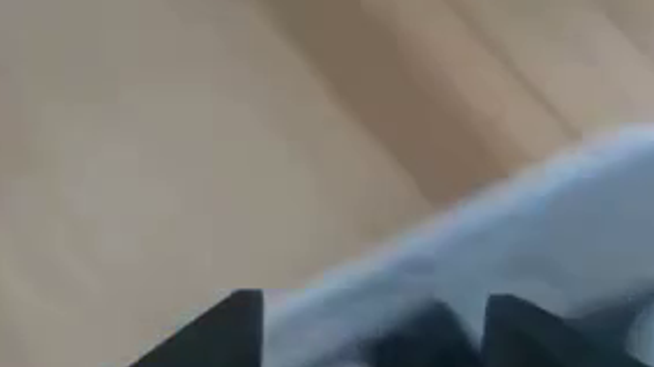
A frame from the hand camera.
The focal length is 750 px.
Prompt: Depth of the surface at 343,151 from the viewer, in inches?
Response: Looks like 8.9 in.

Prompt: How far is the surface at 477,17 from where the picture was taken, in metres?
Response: It's about 0.240 m away.

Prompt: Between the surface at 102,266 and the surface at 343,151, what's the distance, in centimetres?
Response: I'd say 7.7 cm.

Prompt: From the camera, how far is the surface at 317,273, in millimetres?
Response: Close to 215 mm.

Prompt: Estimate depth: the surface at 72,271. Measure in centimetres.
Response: About 21.1 cm.

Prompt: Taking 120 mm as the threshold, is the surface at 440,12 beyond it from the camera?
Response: Yes

